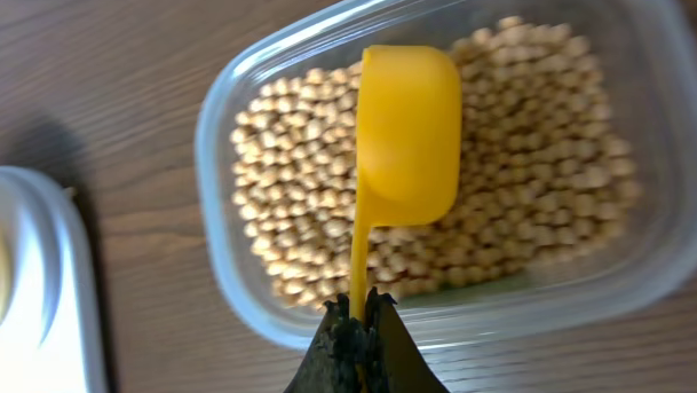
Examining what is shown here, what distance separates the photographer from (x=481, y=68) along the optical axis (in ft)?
0.476

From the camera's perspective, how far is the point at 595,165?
0.124 meters

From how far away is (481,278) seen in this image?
5.19 inches

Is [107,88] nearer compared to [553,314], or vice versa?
[553,314]

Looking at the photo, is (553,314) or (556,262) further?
(556,262)

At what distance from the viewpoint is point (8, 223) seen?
9.12 inches

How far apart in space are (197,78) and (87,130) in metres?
0.101

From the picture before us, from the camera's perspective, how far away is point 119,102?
0.260 m

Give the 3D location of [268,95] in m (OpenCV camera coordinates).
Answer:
(-0.032, -0.041, 0.151)

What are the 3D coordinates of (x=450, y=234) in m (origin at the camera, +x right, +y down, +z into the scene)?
(0.038, 0.014, 0.138)

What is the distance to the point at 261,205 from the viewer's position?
14.7cm

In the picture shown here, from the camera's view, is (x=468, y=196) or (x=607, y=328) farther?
(x=607, y=328)

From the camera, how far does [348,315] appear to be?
89mm

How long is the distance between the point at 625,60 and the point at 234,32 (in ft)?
0.677

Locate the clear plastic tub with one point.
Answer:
[220,125]

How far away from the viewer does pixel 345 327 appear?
0.085 m

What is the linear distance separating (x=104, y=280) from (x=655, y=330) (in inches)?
12.38

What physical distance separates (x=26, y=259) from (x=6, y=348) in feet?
0.198
